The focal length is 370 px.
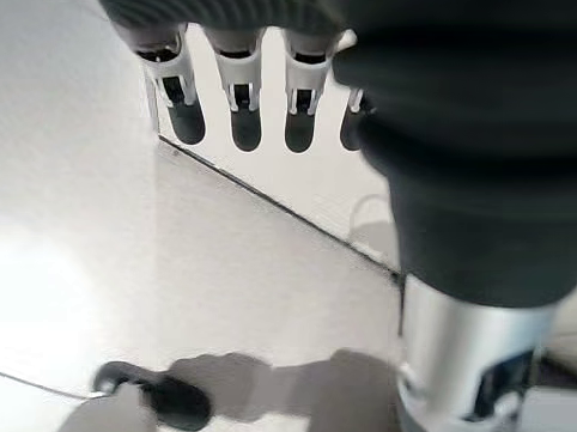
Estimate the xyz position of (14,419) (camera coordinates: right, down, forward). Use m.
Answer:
(-0.412, 0.306, 0.507)

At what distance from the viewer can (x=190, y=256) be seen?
684 mm

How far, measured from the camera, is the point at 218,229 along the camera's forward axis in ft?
2.330

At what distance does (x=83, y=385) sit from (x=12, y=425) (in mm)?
109

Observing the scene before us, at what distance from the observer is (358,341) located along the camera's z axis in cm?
71.1

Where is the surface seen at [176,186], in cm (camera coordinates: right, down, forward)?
(-22.3, -5.8, 71.3)

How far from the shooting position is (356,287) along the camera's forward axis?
0.742 m

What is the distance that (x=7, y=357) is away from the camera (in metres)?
0.530

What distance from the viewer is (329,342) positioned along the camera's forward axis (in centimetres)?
69.9

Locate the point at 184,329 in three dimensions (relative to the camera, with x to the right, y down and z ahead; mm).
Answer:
(-191, 210, 644)

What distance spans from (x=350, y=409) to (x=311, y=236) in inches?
13.32

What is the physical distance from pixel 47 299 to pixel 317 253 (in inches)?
19.20

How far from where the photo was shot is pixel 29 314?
55.1 cm

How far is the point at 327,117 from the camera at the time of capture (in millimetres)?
469

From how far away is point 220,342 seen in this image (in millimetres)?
650

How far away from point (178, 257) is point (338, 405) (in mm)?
408

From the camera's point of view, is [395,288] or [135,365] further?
[395,288]

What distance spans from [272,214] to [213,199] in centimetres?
12.3

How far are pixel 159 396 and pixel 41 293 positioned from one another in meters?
0.253
